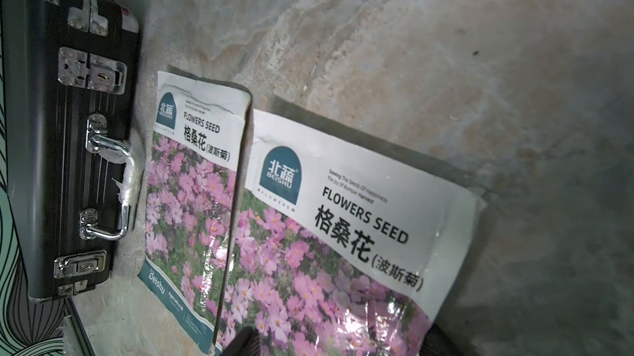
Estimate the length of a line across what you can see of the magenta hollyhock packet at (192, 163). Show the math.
Real size ≈ 16.6 cm
Edges: (171, 311), (204, 82)
Size in pixels = √((204 - 171)² + (311 - 82)²) = 231 px
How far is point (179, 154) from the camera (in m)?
0.19
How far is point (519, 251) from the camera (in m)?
0.08
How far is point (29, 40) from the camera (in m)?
0.19
